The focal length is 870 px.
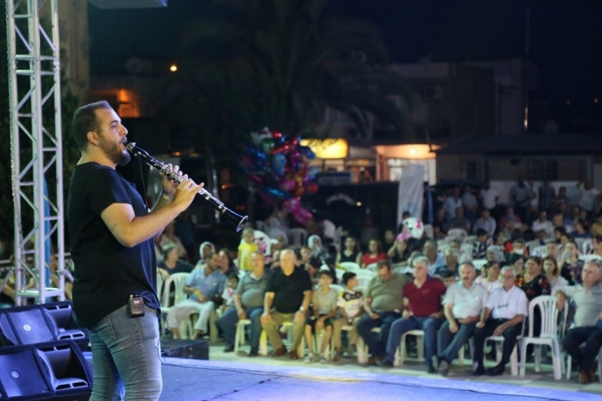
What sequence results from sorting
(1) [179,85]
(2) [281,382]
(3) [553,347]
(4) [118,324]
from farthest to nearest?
(1) [179,85], (3) [553,347], (2) [281,382], (4) [118,324]

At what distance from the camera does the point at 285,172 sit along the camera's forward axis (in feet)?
50.4

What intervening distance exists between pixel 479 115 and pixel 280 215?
65.7ft

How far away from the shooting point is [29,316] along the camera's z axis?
5422mm

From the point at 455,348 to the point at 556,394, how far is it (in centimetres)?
351

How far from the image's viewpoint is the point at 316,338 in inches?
352

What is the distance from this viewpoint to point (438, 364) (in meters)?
8.12

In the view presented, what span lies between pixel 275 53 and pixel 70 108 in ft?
28.7

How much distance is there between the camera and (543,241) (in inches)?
478

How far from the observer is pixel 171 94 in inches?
821

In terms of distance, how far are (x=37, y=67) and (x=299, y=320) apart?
3.76 metres

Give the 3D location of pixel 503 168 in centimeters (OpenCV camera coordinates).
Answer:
(581, -91, 2497)

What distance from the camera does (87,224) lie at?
9.39 ft

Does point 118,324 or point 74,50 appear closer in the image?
point 118,324

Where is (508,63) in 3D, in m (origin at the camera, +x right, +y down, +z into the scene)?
(8.32, -5.50, 34.91)

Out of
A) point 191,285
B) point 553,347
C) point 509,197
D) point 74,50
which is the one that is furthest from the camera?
point 509,197

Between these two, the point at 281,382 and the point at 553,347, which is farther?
the point at 553,347

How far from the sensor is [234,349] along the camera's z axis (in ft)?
30.7

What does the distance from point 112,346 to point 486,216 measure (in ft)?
41.0

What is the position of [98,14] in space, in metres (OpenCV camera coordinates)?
(-5.38, -4.96, 23.22)

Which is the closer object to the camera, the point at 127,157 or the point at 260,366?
the point at 127,157

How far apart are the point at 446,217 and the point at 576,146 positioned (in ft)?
25.3

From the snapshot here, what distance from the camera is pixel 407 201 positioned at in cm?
1380
